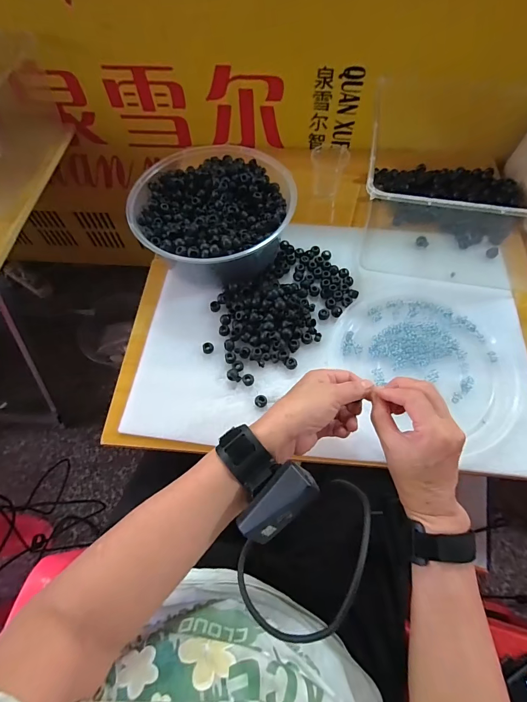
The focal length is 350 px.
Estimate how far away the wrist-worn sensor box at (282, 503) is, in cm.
30.5
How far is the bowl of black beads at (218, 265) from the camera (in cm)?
56.6
